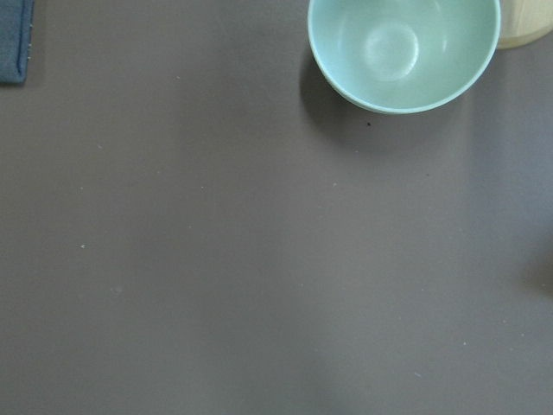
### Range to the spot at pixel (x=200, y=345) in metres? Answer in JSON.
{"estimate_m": 0.346}

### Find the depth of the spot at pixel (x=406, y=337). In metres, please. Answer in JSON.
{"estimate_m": 0.336}

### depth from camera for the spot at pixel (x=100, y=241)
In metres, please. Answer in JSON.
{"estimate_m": 0.352}

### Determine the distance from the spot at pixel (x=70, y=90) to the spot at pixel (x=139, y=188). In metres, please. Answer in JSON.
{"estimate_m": 0.107}

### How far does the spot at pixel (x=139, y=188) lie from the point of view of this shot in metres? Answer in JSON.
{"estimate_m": 0.350}

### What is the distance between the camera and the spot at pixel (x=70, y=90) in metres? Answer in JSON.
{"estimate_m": 0.354}

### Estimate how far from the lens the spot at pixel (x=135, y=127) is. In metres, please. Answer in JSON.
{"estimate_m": 0.350}

